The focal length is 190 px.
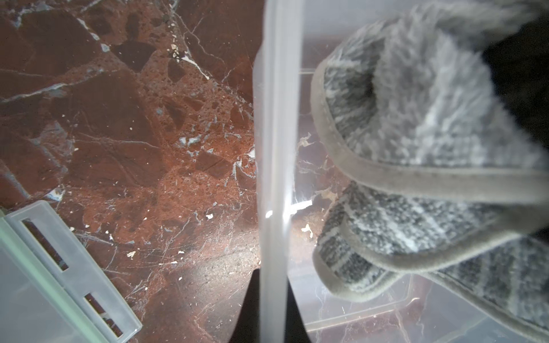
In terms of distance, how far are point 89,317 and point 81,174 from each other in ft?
0.407

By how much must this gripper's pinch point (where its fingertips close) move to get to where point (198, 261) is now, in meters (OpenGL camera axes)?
(-0.075, -0.036, -0.100)

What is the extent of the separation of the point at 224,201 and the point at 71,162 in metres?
0.130

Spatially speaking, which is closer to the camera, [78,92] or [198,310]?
[78,92]

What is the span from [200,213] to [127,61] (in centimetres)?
14.0

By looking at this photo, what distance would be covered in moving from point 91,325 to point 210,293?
10.6 cm

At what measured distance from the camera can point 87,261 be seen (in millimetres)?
169

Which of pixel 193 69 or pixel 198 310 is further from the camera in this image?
pixel 198 310

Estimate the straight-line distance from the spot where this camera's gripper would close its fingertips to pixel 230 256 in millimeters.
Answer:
121

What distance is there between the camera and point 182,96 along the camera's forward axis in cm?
17.6

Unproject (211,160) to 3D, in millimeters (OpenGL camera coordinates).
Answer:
(-60, 9, -188)

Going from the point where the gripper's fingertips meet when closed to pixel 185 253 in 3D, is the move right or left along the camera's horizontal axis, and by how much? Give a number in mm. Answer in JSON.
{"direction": "left", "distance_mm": 87}

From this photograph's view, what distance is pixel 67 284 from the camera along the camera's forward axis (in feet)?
0.540

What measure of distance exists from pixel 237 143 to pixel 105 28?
5.36 inches

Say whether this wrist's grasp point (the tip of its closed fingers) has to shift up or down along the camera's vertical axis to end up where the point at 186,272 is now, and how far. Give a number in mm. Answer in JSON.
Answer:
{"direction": "down", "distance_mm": 45}

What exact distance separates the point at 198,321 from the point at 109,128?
196 mm

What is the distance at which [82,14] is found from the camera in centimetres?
15.2

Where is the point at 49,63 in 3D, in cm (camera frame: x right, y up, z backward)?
(-17.5, 7.9, -15.0)

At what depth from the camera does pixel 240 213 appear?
0.659 ft

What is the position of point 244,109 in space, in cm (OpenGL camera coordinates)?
(-2.8, 5.7, -19.2)

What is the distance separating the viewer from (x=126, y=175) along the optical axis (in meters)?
0.171

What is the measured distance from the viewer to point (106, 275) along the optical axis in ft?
0.578

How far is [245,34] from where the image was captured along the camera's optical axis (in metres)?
0.185

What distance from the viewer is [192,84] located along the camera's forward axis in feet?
0.581
